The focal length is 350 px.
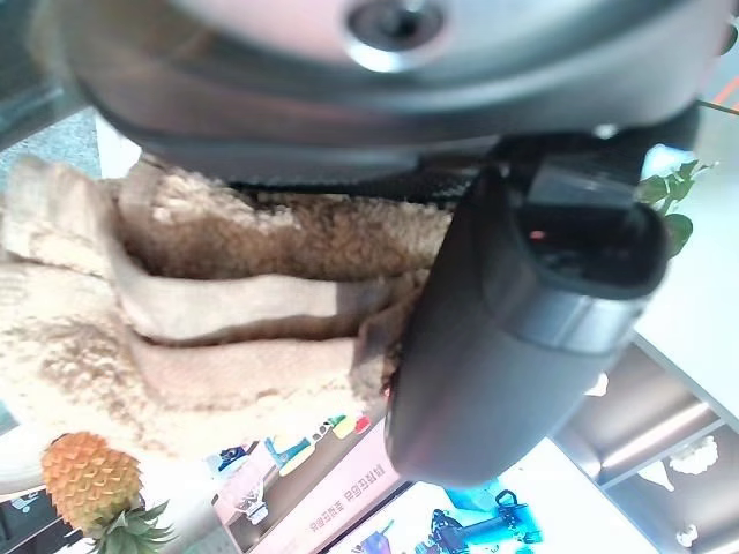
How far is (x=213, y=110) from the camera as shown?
61mm

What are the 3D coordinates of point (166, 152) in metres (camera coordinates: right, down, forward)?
(-0.043, -0.027, 0.069)

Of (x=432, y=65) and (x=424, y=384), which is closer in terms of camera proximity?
(x=432, y=65)

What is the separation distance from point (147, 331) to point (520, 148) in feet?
0.29

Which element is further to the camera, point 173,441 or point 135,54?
point 173,441

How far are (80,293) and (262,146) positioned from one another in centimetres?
5.6

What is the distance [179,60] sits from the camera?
52 mm

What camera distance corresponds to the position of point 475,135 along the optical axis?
63 millimetres

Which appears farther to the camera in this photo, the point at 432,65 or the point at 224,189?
the point at 224,189

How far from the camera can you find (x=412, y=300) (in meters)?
0.09

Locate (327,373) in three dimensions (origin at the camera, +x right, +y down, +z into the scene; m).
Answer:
(-0.014, 0.020, 0.086)

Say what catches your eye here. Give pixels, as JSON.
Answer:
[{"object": "folded cloth", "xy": [196, 311]}]

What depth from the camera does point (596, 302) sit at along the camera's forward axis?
0.169 ft

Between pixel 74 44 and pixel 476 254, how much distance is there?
66 millimetres

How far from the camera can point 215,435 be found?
87mm

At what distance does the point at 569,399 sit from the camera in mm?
66

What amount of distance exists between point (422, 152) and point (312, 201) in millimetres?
28

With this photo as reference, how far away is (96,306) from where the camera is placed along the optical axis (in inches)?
3.19
